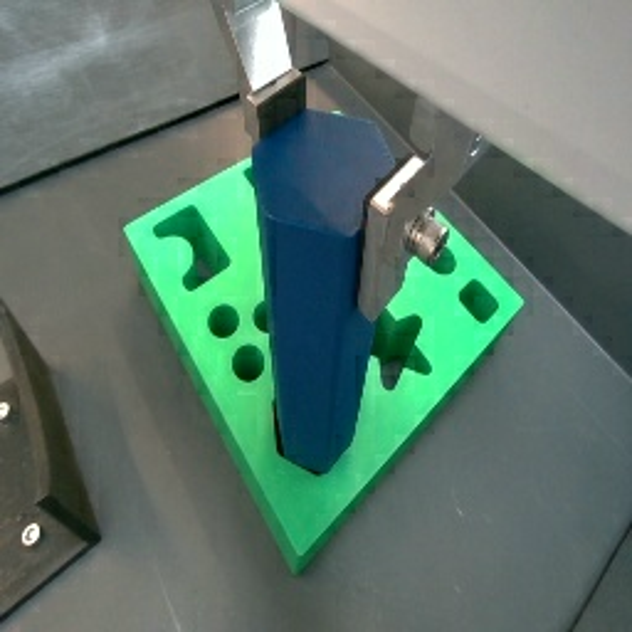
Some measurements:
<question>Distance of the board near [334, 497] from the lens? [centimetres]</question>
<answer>I'd estimate 22.5 cm.</answer>
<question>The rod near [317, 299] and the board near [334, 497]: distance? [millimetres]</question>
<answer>Close to 126 mm.</answer>
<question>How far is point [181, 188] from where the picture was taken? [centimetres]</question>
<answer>It's roughly 39.9 cm from the lens.</answer>
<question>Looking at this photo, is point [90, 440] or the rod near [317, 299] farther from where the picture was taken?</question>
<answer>The farther one is point [90, 440].</answer>
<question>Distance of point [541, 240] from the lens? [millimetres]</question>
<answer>It's roughly 372 mm from the lens.</answer>
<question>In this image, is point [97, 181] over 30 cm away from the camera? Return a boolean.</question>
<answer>True</answer>
